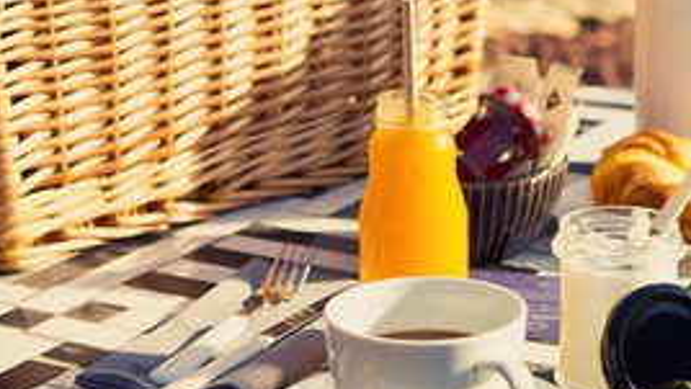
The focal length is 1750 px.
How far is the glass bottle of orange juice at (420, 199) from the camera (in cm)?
131.7
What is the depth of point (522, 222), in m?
1.450
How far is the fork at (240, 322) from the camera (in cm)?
130.9
